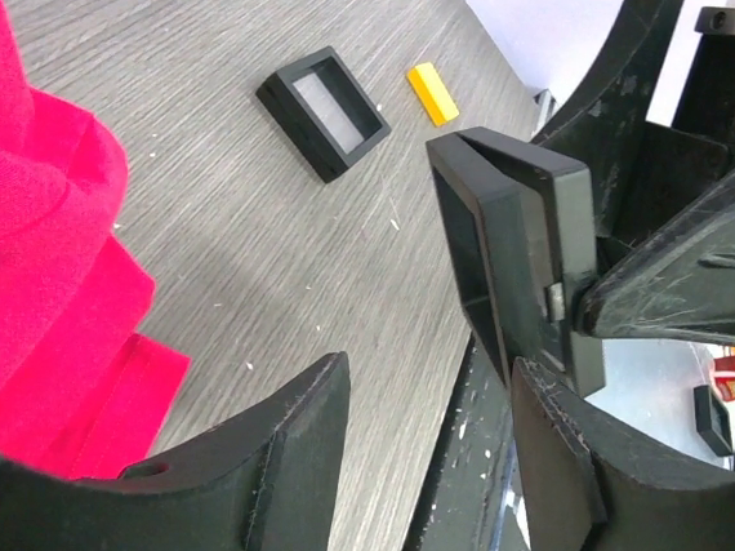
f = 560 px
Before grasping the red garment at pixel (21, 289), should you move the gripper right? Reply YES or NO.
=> NO.
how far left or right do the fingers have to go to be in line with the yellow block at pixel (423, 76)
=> Left 0.7 cm.
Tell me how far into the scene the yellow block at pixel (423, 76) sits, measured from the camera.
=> 46.6 cm.
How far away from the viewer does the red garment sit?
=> 15.5 cm.
